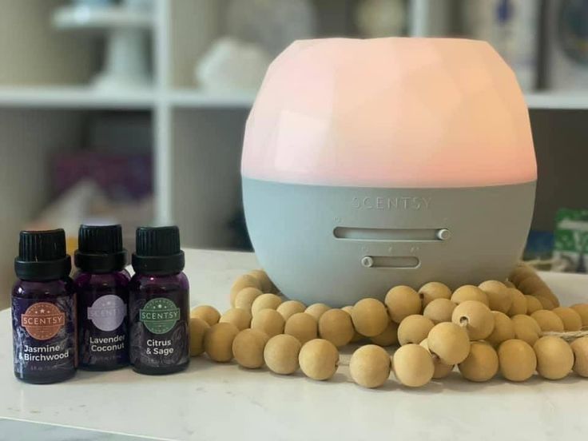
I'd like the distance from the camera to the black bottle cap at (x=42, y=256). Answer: Around 23.2 inches.
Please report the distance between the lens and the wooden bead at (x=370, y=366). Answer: Around 23.5 inches.
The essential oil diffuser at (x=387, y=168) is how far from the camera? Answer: Around 25.4 inches.
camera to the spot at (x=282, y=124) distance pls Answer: Around 26.2 inches.
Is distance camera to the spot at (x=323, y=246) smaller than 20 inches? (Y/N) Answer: N.
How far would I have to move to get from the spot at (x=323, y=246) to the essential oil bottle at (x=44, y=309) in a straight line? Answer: Around 5.8 inches.
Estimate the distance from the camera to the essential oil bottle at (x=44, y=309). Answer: Around 23.2 inches.
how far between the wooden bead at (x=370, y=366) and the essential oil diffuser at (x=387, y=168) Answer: Around 4.1 inches.
